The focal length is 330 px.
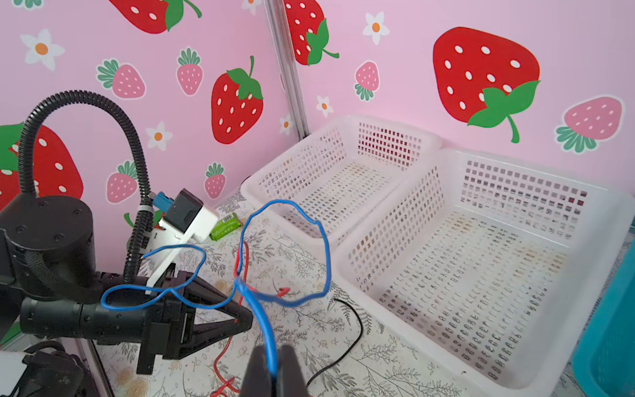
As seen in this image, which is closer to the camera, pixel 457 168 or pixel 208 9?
pixel 457 168

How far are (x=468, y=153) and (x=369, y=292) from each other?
0.951 ft

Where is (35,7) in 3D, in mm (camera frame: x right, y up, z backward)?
(-479, 304, -482)

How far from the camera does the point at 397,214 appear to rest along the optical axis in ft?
1.881

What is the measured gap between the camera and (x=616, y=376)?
0.423 m

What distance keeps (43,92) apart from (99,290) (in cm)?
47.3

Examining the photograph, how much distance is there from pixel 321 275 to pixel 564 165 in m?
0.450

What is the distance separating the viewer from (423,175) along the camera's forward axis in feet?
1.966

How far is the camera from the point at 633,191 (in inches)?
22.65

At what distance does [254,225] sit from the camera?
0.735 m

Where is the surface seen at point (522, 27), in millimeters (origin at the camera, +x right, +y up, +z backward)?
(314, 252, -544)

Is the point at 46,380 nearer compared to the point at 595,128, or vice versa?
the point at 46,380

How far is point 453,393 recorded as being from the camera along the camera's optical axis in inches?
17.43

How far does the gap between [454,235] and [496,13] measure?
34.7 centimetres

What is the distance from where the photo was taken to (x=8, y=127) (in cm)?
50.5

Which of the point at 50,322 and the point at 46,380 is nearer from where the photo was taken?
the point at 50,322

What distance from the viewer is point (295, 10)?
2.647 feet
